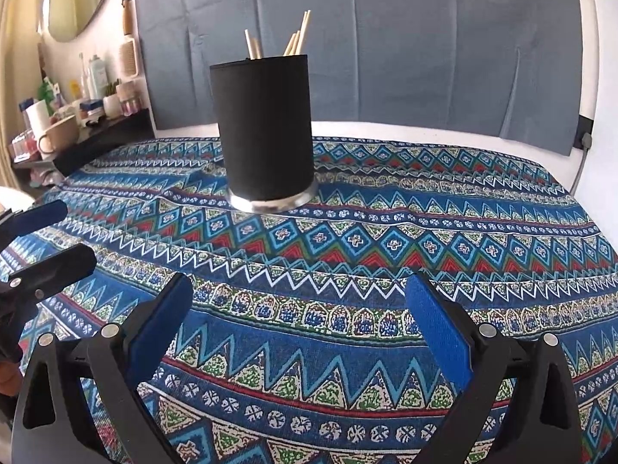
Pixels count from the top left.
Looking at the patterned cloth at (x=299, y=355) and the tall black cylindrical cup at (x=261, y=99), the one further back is the tall black cylindrical cup.
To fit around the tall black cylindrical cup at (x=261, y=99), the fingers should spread 10.0 centimetres.
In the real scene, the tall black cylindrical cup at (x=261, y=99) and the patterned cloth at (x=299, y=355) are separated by 22.0 centimetres, point to point.
